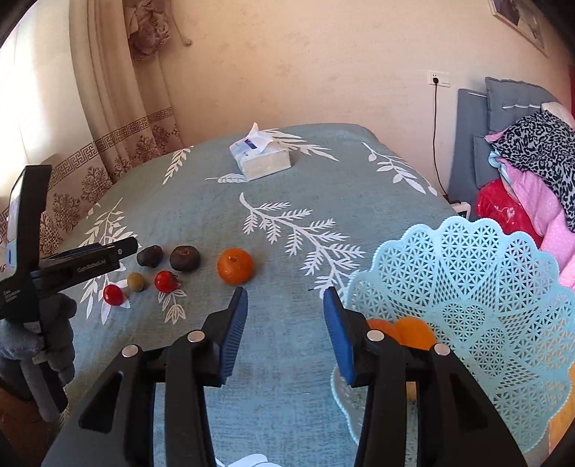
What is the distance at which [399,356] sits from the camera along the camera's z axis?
0.063m

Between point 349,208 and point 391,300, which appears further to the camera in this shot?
point 349,208

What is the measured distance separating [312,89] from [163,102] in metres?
0.784

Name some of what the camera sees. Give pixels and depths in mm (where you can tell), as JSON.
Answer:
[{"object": "light-blue lattice basket", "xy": [482, 290]}, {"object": "table", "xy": [286, 327], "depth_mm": 194}]

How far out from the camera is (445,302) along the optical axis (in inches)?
6.78

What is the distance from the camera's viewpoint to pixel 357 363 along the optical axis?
2.63 inches

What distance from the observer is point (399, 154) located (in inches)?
48.35

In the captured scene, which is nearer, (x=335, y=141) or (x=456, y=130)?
(x=335, y=141)

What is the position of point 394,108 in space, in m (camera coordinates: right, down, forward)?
(0.608, -0.711, 1.055)

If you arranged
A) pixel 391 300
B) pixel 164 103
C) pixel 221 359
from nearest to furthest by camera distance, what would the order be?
pixel 221 359 → pixel 391 300 → pixel 164 103

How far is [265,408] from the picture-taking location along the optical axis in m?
0.135

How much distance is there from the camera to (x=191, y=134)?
3.650 feet

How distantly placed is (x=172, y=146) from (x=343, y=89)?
962 millimetres

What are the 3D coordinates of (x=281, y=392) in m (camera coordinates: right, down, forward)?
(-0.004, 0.123, 0.146)

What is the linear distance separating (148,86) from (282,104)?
73.7cm

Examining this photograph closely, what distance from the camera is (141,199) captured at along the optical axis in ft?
1.478

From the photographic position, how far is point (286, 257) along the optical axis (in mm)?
261

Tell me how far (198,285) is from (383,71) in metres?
1.317
